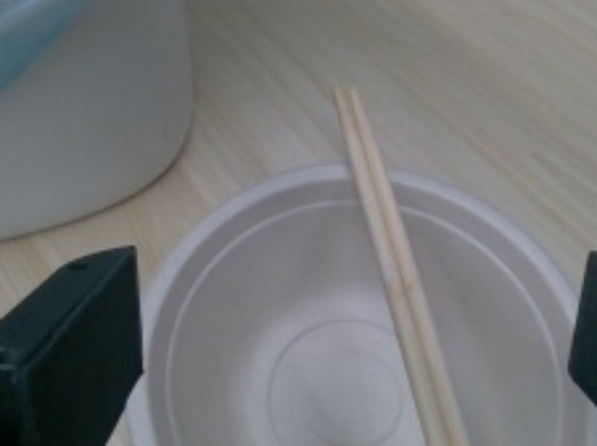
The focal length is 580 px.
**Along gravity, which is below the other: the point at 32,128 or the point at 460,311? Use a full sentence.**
The one that's lower is the point at 460,311.

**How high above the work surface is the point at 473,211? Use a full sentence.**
Relative to the work surface, the height of the point at 473,211 is 1.8 inches.

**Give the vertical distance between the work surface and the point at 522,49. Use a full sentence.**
The point at 522,49 is 0.0 inches above the work surface.

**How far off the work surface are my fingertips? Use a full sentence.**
The fingertips are 3.9 inches off the work surface.

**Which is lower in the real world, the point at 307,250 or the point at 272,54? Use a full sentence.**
Of the point at 307,250 and the point at 272,54, the point at 272,54 is lower.

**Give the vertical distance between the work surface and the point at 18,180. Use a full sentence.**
Relative to the work surface, the height of the point at 18,180 is 1.4 inches.

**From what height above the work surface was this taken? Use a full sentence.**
The camera is 7.8 inches above the work surface.

